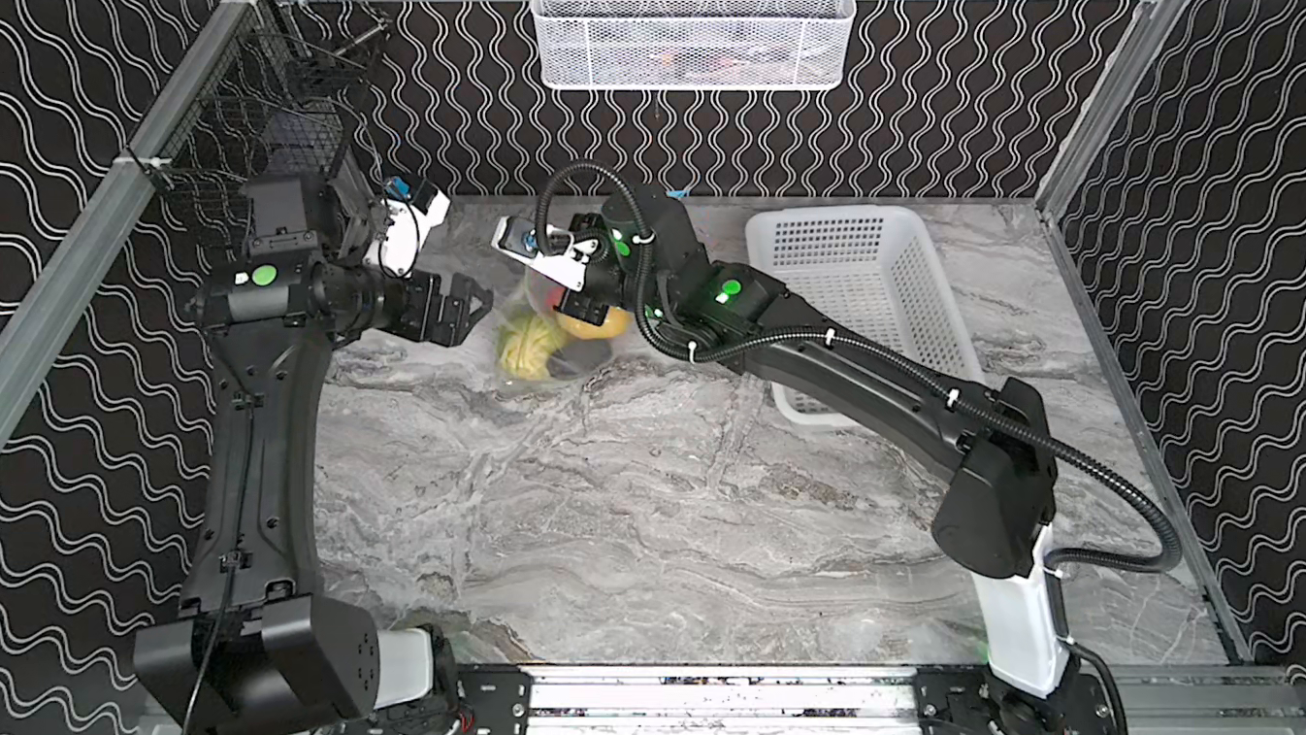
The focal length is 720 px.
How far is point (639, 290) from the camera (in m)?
0.60
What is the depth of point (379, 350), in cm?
104.4
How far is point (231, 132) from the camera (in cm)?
92.3
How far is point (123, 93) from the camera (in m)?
0.73
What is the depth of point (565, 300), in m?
0.68
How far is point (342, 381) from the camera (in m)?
1.01
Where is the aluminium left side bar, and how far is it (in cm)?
(96, 221), 66.6 cm
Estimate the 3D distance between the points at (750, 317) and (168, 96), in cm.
67.4
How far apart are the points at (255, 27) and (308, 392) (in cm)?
64.0
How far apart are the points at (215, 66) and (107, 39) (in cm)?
11.6
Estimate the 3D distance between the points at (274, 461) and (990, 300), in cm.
98.6
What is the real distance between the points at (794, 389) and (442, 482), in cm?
54.2
